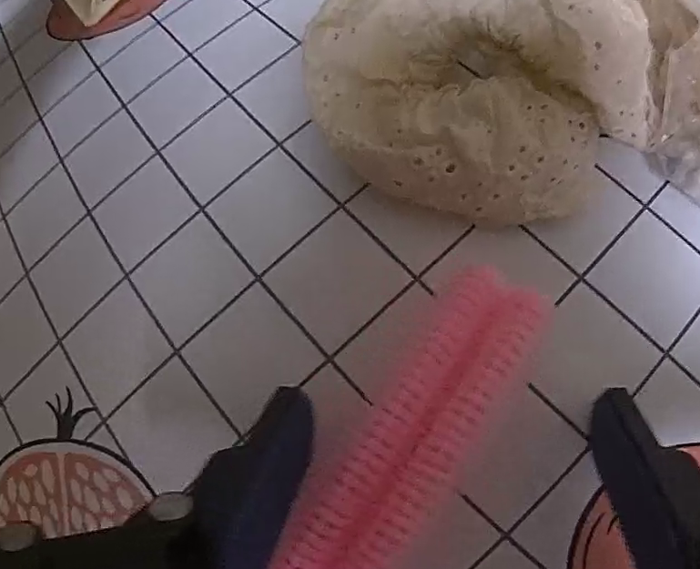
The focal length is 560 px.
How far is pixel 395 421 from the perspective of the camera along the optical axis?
0.399ft

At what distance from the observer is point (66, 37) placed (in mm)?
202

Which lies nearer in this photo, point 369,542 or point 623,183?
point 369,542

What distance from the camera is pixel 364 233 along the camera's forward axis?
0.145m

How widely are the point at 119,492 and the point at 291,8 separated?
0.538ft

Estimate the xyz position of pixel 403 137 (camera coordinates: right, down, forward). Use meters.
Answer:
(0.013, -0.036, 0.134)

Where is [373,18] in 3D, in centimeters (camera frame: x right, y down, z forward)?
(0.4, -7.1, 13.9)

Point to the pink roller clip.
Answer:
[410,456]

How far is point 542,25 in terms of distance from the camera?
0.398 ft

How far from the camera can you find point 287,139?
0.160 metres

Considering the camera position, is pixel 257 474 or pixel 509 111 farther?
pixel 509 111

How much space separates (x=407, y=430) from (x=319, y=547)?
3.3 centimetres

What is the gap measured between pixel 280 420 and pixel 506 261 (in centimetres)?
6.9

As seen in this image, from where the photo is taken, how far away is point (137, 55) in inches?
7.36

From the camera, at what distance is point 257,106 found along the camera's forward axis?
16.7 cm

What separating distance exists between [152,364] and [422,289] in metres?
0.074

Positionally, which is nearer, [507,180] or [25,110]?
[507,180]

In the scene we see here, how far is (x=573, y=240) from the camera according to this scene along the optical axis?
0.443 feet
